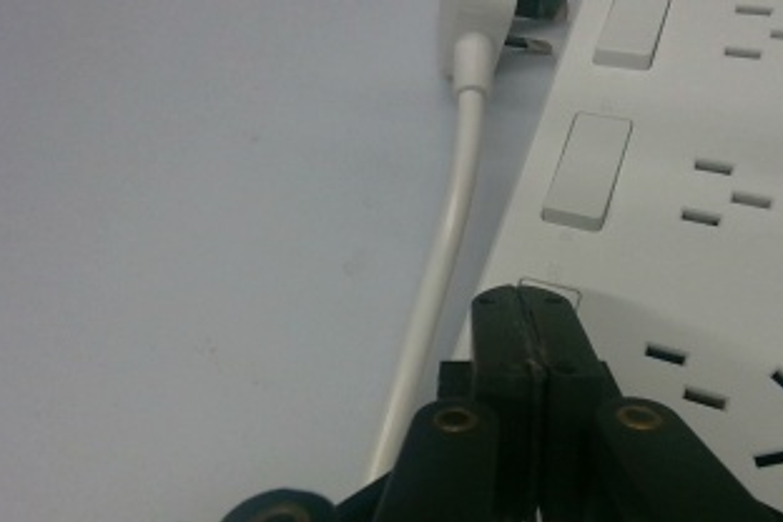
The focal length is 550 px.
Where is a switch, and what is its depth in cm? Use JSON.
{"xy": [588, 164], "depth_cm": 12.7}
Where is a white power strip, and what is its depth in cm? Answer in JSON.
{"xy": [741, 269], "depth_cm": 11.3}
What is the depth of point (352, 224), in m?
0.166
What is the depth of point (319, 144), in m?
0.179
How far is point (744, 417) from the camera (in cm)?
10.4
